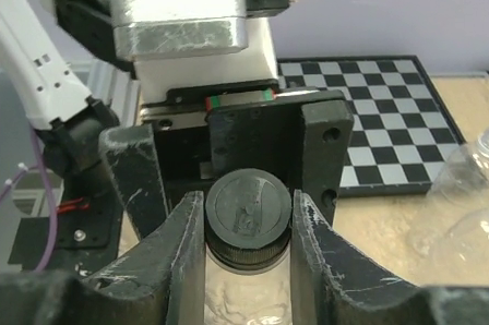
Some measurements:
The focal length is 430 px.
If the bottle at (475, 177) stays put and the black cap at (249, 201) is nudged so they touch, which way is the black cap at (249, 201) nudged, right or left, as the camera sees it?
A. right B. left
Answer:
A. right
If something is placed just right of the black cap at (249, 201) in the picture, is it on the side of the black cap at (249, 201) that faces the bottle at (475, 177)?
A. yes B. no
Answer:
A. yes
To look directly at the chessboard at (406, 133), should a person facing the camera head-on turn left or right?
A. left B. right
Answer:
A. left
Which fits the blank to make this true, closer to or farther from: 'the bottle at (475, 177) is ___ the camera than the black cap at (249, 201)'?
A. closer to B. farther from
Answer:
B. farther from
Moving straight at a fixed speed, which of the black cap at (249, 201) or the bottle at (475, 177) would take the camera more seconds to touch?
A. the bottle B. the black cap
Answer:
A. the bottle
